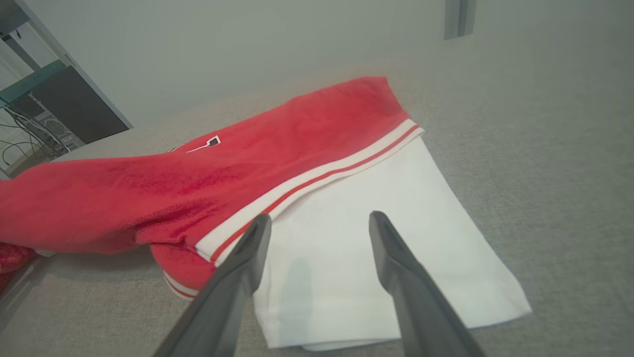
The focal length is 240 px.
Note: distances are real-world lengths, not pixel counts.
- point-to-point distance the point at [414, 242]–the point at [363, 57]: 0.579 m
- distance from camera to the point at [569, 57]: 0.201 m
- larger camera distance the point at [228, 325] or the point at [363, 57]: the point at [363, 57]
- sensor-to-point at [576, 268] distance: 0.101 m
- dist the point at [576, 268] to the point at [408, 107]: 0.156 m
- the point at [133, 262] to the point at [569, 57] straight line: 0.394 m
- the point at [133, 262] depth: 0.180 m
